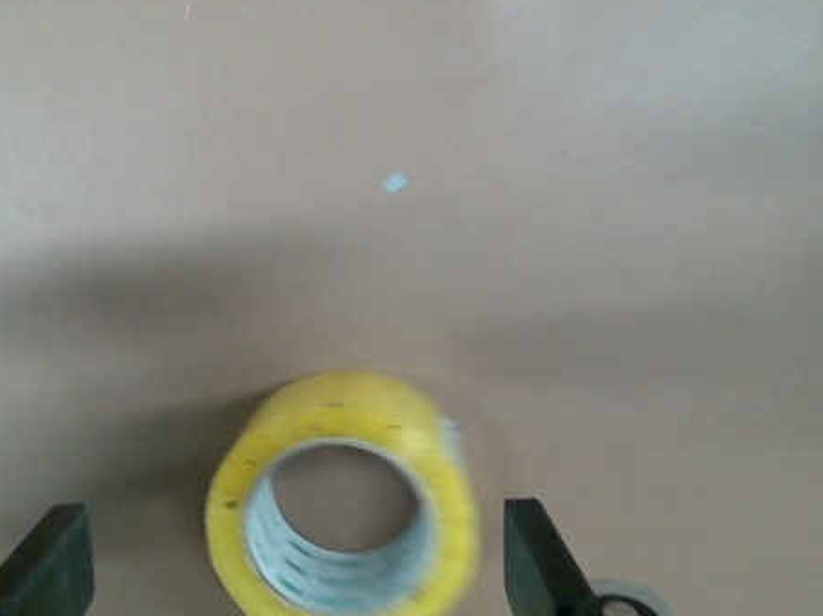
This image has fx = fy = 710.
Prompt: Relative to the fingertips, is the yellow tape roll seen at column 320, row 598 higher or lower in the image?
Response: Lower

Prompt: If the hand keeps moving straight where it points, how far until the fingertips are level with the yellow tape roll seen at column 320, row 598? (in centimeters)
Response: Roughly 13.0 cm

